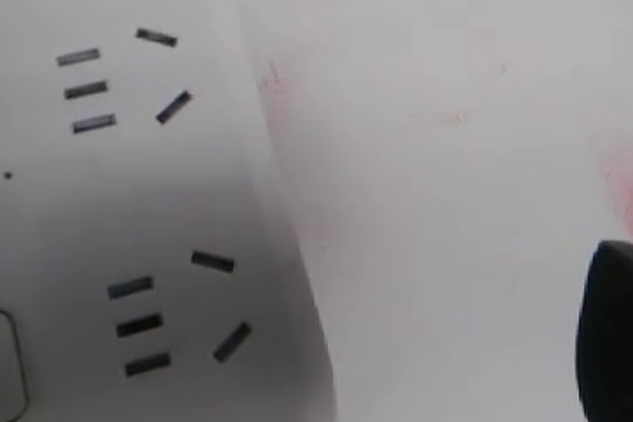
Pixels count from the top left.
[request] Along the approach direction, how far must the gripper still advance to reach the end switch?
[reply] about 10 millimetres
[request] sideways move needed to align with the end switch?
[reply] left: 42 millimetres
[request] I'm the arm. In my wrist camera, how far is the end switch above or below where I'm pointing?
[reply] down: 13 millimetres
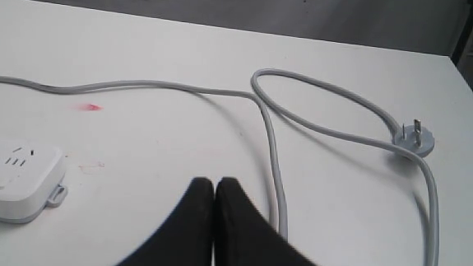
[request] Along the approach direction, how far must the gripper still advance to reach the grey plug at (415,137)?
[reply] about 287 millimetres
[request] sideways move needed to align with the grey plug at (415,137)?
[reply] right: 217 millimetres
